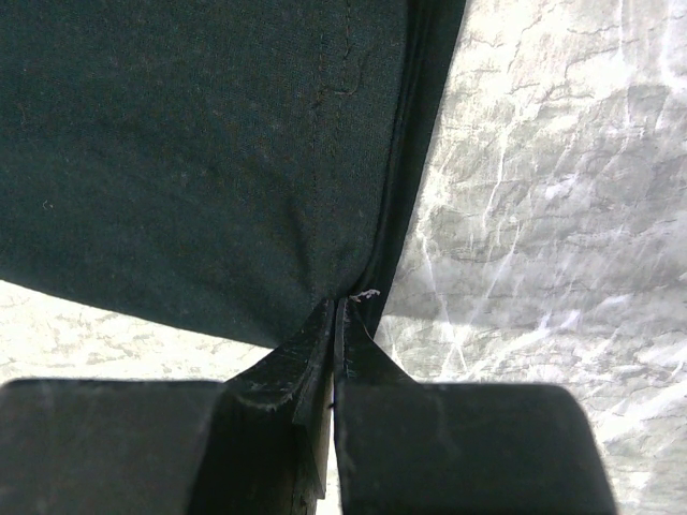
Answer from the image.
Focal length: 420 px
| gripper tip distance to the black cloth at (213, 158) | 6.4 cm. |
